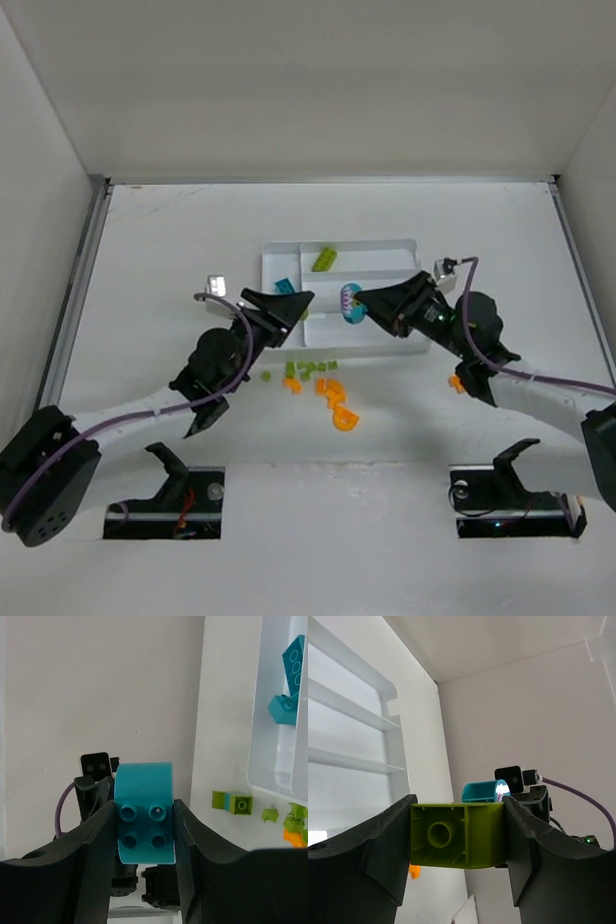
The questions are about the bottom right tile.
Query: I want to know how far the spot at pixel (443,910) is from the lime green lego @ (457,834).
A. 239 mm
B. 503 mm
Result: B
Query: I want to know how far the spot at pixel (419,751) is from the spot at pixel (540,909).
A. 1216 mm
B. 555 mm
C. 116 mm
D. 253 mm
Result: B
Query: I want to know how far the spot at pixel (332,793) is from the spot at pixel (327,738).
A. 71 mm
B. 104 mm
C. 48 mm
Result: A
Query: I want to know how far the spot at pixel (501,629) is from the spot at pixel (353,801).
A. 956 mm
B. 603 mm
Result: B
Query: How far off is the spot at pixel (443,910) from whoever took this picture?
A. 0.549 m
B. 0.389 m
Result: A
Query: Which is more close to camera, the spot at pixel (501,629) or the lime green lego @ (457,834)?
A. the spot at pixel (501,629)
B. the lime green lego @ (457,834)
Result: B
